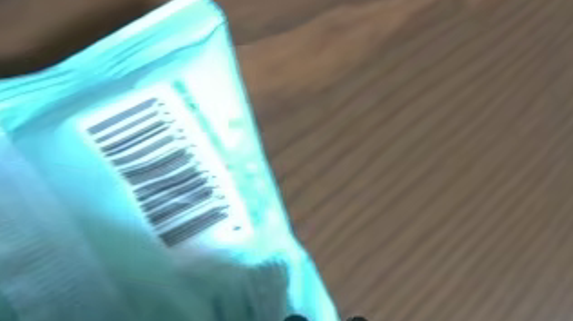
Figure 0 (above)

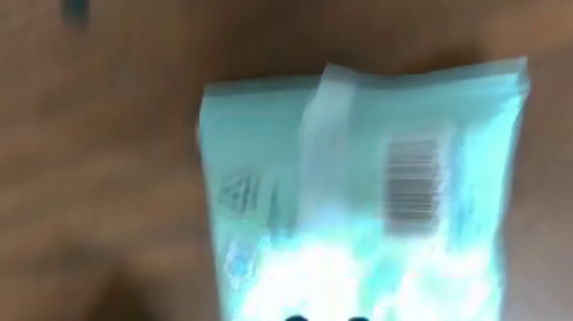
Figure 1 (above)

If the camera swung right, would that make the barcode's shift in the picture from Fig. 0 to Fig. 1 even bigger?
No.
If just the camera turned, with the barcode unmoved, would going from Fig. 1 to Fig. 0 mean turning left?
No.
